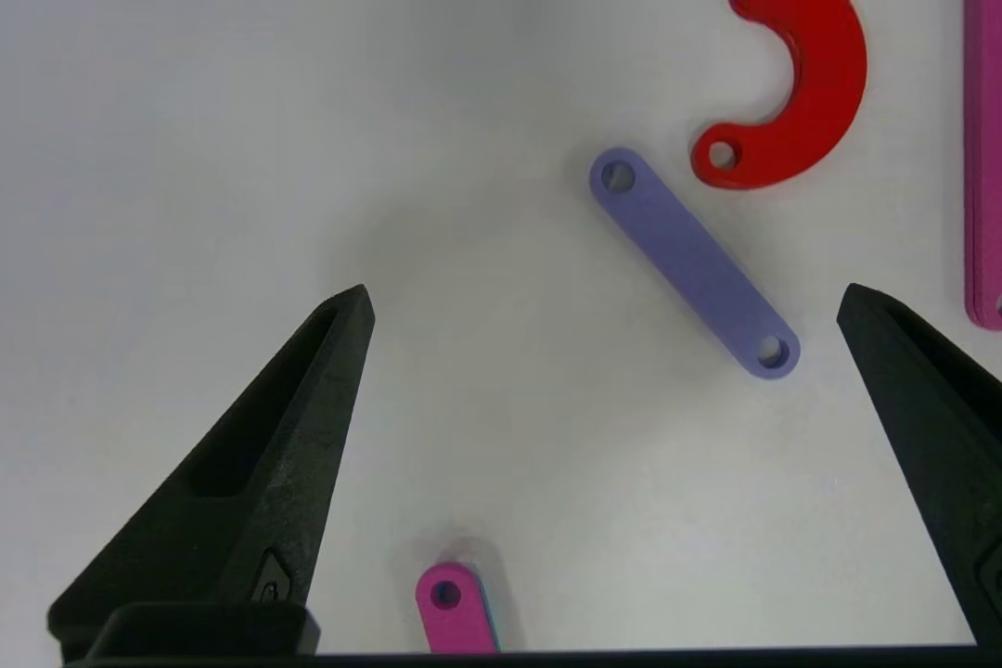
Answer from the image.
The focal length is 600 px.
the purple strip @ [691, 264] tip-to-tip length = 8.7 cm.
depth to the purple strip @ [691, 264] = 18.1 cm.
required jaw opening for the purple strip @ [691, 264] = 1.8 cm.
